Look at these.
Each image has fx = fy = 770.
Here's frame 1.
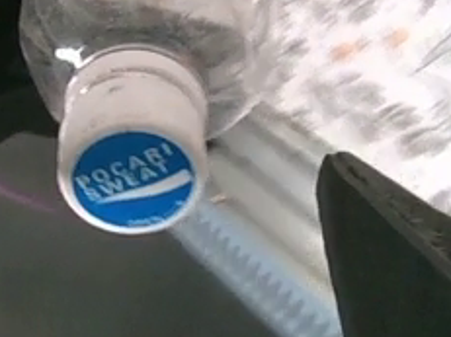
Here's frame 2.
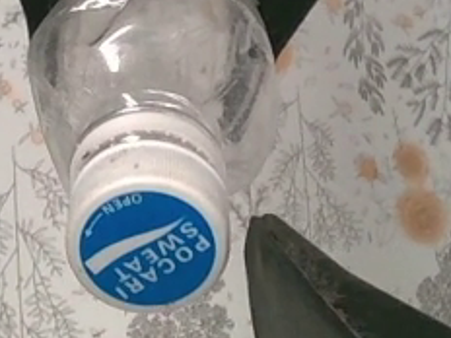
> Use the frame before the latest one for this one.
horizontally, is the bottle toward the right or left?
left
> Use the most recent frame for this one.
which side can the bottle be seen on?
left
